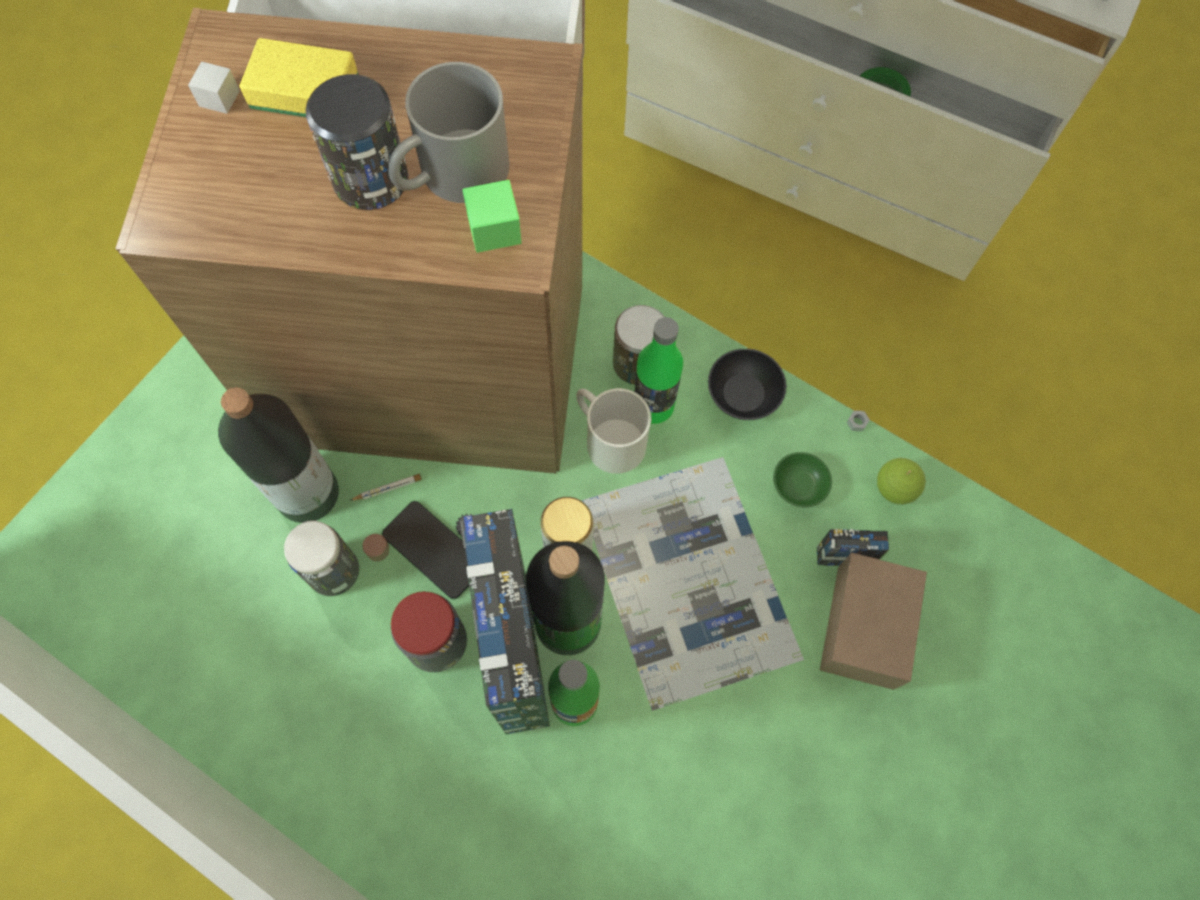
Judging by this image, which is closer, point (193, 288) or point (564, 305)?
point (193, 288)

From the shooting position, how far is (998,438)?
7.551 feet

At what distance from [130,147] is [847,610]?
2189 millimetres

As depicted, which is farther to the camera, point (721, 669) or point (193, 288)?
point (721, 669)

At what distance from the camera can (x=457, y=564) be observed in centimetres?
135.1

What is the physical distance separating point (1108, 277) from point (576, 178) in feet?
5.95

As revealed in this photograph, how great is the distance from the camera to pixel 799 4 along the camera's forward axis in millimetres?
1906

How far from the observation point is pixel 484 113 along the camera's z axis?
38.60 inches

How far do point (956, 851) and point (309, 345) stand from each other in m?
0.97

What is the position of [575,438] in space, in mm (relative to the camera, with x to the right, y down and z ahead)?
(-35, -16, 1429)

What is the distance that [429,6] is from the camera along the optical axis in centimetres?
118.8

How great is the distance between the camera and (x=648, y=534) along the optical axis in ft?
4.53

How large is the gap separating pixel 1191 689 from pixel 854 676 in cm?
44.4

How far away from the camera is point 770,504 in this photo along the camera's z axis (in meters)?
1.40

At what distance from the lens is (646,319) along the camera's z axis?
1375 mm

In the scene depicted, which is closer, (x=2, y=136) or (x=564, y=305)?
(x=564, y=305)

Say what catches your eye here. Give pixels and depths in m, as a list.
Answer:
- mug (616, 427): 1.431 m
- box (849, 544): 1.290 m

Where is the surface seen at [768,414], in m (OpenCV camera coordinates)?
(0.234, -0.049, 1.410)
